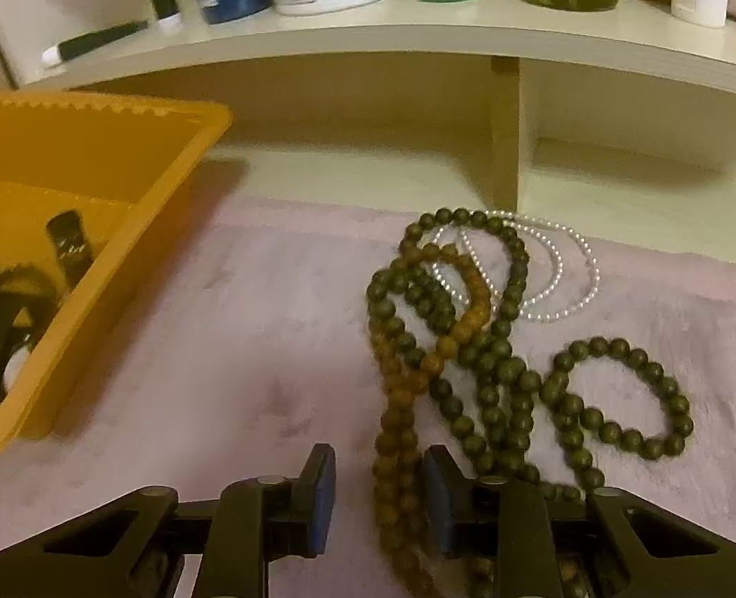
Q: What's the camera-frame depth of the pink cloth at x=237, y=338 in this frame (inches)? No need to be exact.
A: about 9 in
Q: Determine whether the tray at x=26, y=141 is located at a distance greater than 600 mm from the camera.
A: nope
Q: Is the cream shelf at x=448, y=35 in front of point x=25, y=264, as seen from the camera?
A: yep
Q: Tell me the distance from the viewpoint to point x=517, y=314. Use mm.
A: about 199 mm
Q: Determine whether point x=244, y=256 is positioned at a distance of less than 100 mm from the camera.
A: nope
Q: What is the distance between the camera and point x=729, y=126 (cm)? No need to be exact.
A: about 24 cm
